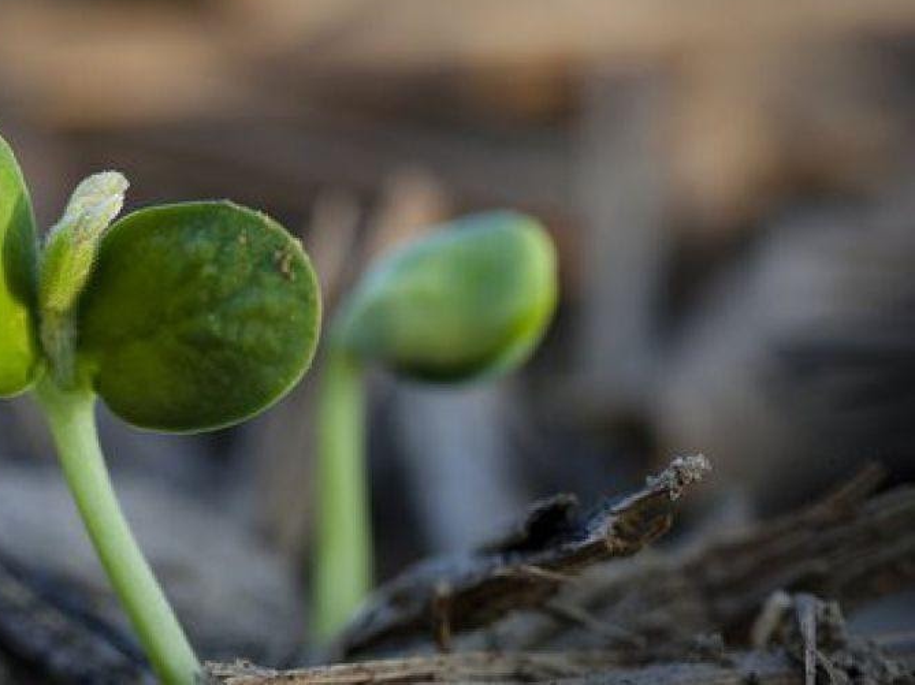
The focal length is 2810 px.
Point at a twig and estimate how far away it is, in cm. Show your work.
Position in the image: (517, 565)
Edges: (328, 652), (709, 466)
Span in pixels = sqrt((709 - 328)^2 + (652 - 466)^2) = 424 px
Physical span ≈ 2.8 cm
Distance = focal length * physical span / span in pixels = 2810 * 2.8 / 424 = 18.6 cm
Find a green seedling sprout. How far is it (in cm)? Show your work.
Position in the image: (419, 339)
Edges: (312, 630), (505, 212)
Span in pixels = sqrt((505 - 312)^2 + (630 - 212)^2) = 460 px
Physical span ≈ 3.7 cm
Distance = focal length * physical span / span in pixels = 2810 * 3.7 / 460 = 22.6 cm
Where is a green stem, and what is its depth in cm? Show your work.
Position in the image: (339, 501)
Edges: (328, 637), (342, 353)
Span in pixels = sqrt((342 - 328)^2 + (637 - 353)^2) = 284 px
Physical span ≈ 2.3 cm
Distance = focal length * physical span / span in pixels = 2810 * 2.3 / 284 = 22.8 cm
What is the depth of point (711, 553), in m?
0.206
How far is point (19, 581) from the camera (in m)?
0.209
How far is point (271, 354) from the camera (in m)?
0.180
